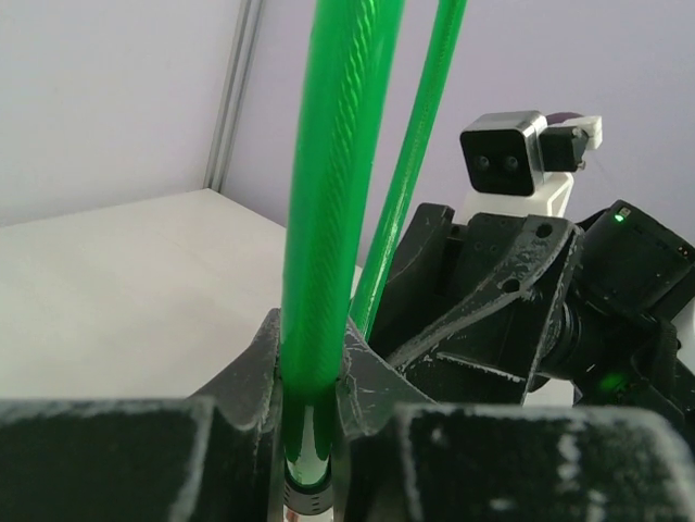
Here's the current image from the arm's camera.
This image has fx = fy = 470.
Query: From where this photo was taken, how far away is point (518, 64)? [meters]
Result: 0.673 m
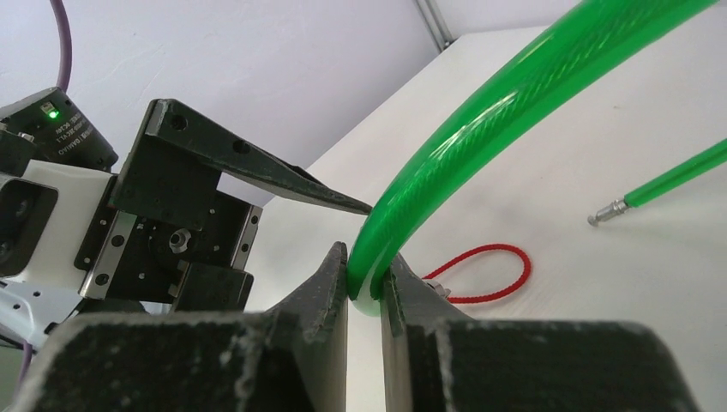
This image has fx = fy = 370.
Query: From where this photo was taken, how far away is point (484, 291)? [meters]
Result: 0.317 m
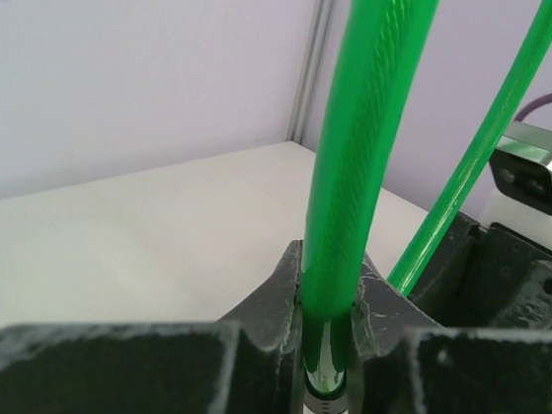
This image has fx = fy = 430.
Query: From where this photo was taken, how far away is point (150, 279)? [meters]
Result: 0.484 m
